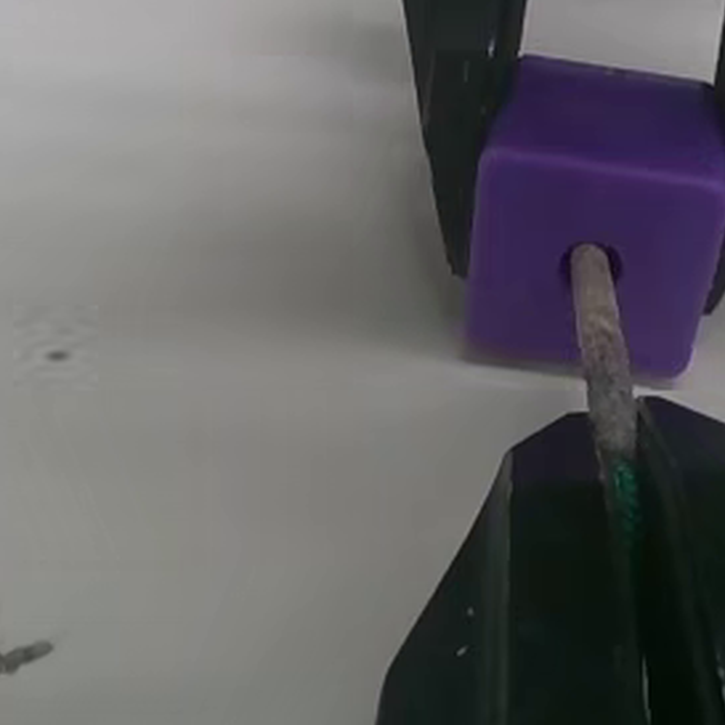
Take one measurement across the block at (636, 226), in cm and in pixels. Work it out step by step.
Physical size ≈ 2.9 cm
Endpoints: (475, 201), (724, 240)
Size in pixels = √((724 − 475)² + (240 − 201)²) = 252 px
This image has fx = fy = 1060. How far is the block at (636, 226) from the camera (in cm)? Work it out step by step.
Depth = focal length × physical size / size in pixels = 1060 × 2.9 / 252 = 12.2 cm
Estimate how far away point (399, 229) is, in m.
0.15
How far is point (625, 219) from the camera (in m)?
0.12
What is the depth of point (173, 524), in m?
0.12
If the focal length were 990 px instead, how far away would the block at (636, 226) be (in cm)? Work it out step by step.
Depth = focal length × physical size / size in pixels = 990 × 2.9 / 252 = 11.4 cm
